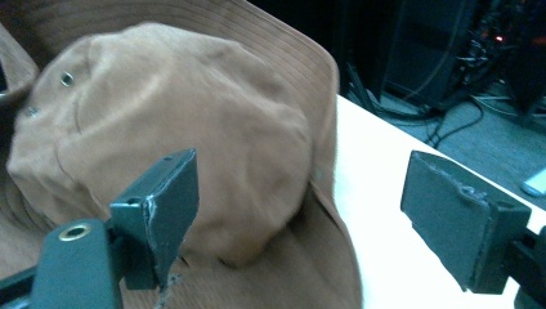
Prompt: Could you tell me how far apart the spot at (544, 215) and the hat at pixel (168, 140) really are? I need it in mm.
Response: 459 millimeters

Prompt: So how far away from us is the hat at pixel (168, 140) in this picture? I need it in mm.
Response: 148 millimeters

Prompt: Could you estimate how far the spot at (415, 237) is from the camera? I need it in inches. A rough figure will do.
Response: 14 inches

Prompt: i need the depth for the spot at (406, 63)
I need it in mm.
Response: 1443 millimeters

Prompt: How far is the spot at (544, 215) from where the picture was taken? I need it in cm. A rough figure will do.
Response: 35 centimeters

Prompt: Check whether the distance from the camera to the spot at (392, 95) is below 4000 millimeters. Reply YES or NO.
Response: YES

